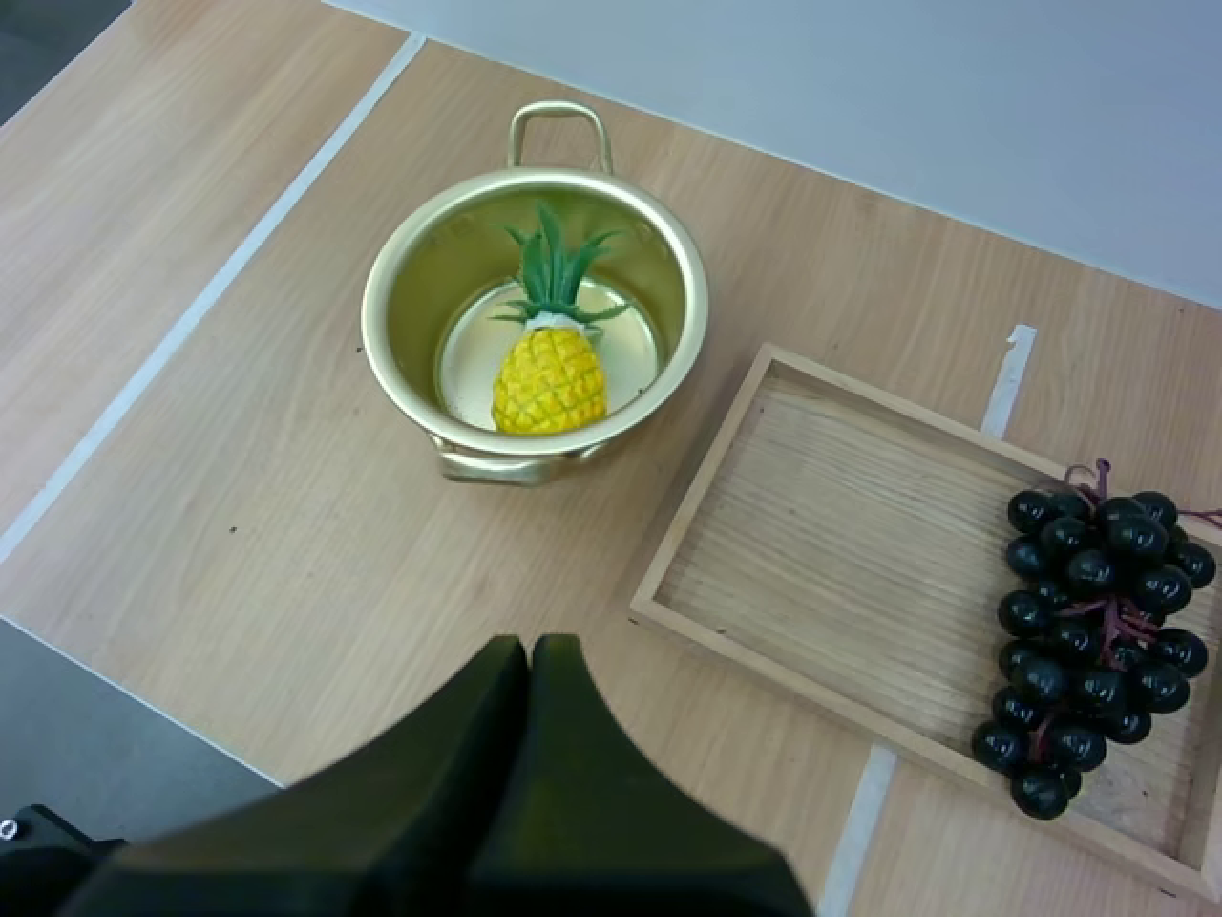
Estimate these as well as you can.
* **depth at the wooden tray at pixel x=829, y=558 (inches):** 14.5
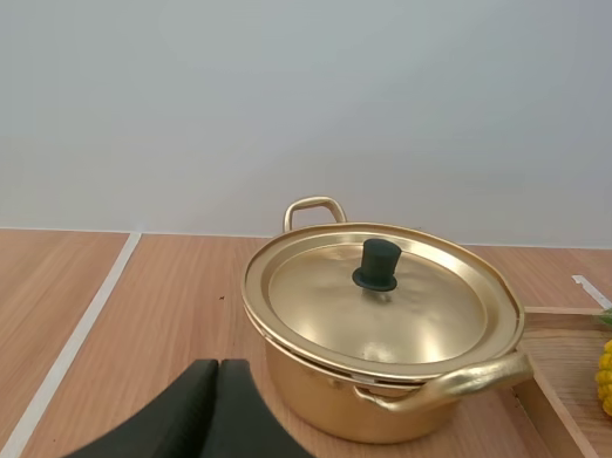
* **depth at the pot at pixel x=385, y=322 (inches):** 10.0
